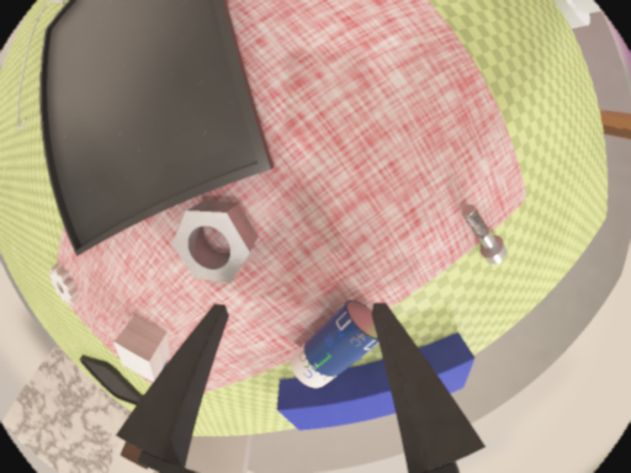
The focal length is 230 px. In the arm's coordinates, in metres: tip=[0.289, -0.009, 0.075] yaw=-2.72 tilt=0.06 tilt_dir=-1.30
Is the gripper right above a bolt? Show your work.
Bolt: pixel (478, 226)
Where the gripper would land: (299, 289)
Gap right in the image ≈ 0.108 m
Gap up in the image ≈ 0.043 m
Image right, in the arm's axes = (cos(yaw), sin(yaw)) = (cos(-2.72), sin(-2.72)) = (-0.912, -0.409)
Image up, in the arm's axes = (-sin(yaw), cos(yaw)) = (0.409, -0.912)
Move = gap right × image right + gap up × image up = 0.108 × (-0.912, -0.409) + 0.043 × (0.409, -0.912) = (-0.081, -0.083) m
Goal = tip + move = (0.289, -0.009) + (-0.081, -0.083) = (0.208, -0.092) m
Length of the move = √((-0.081)² + (-0.083)²) = 0.116 m
Lined up (within 0.02 m)? 0.116 ≥ 0.02, so no
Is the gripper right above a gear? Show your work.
Gear: pixel (65, 282)
Where the gripper would land: (299, 289)
Gap right in the image ≈ -0.251 m
Gap up in the image ≈ -0.006 m (measured in the arm's xy plane; from this camera angle, the point appears above the landing spot)
Image right, in the arm's axes = (cos(yaw), sin(yaw)) = (cos(-2.72), sin(-2.72)) = (-0.912, -0.409)
Image up, in the arm's axes = (-sin(yaw), cos(yaw)) = (0.409, -0.912)
Move = gap right × image right + gap up × image up = -0.251 × (-0.912, -0.409) + (-0.006) × (0.409, -0.912) = (0.226, 0.108) m
Goal = tip + move = (0.289, -0.009) + (0.226, 0.108) = (0.515, 0.099) m
Length of the move = √(0.226² + 0.108²) = 0.250 m
Lined up (within 0.02 m)? 0.250 ≥ 0.02, so no
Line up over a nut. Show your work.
Nut: pixel (200, 248)
Where the gripper would land: (299, 289)
Gap right in the image ≈ -0.055 m
Gap up in the image ≈ 0.033 m
Image right, in the arm's axes = (cos(yaw), sin(yaw)) = (cos(-2.72), sin(-2.72)) = (-0.912, -0.409)
Image up, in the arm's axes = (-sin(yaw), cos(yaw)) = (0.409, -0.912)
Move = gap right × image right + gap up × image up = -0.055 × (-0.912, -0.409) + 0.033 × (0.409, -0.912) = (0.064, -0.008) m
Goal = tip + move = (0.289, -0.009) + (0.064, -0.008) = (0.353, -0.017) m
Length of the move = √(0.064² + (-0.008)²) = 0.064 m
Lined up before moving (within 0.02 m)? 0.064 ≥ 0.02, so no
